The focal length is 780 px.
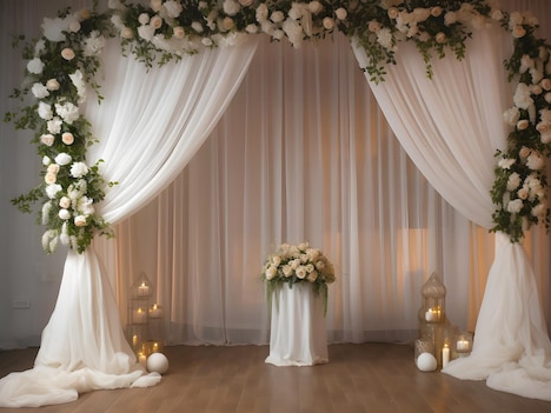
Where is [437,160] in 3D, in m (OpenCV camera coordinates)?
(1.20, -0.34, 5.79)

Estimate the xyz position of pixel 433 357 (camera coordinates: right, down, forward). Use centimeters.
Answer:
(118, 112, 582)

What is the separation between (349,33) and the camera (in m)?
5.65

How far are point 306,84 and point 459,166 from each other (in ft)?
6.21

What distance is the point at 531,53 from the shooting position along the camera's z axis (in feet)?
18.9

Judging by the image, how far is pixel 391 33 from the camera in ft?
18.3

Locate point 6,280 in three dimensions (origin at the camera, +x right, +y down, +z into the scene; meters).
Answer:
(-2.33, 0.64, 6.87)

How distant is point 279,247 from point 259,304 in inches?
39.1

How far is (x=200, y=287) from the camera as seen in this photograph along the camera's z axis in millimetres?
7057

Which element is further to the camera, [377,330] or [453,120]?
[377,330]

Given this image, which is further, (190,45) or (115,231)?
(115,231)

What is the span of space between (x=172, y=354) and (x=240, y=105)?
2303mm

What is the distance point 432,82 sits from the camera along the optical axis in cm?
574

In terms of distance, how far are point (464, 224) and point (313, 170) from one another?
1.45 m

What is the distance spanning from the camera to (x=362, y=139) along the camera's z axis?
717cm

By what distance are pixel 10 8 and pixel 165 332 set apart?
10.4 ft

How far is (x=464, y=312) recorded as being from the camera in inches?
277

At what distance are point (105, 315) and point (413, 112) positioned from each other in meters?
2.68

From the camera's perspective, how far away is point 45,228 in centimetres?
694

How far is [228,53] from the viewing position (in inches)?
224
